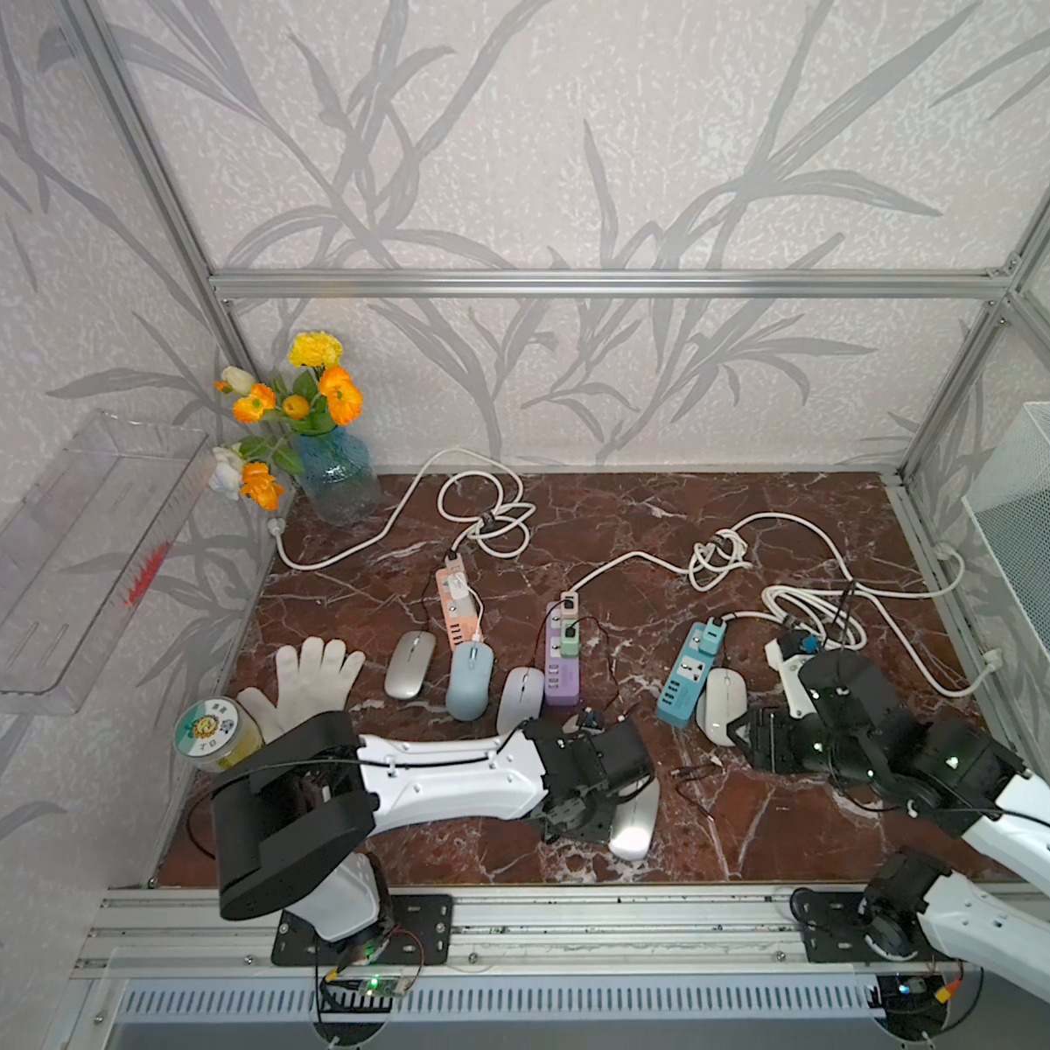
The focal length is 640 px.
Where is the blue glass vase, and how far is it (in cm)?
(339, 479), 107.6 cm
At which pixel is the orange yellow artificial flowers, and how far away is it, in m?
(319, 395), 0.808 m
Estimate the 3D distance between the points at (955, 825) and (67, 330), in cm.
101.1
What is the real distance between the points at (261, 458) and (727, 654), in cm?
74.3
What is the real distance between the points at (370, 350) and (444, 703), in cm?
58.9
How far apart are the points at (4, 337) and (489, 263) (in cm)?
58.0
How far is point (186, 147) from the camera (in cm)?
83.0
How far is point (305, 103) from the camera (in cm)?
79.5
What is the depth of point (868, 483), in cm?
121.7
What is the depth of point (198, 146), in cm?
83.0
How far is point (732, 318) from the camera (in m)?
1.039
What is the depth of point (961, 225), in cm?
91.9
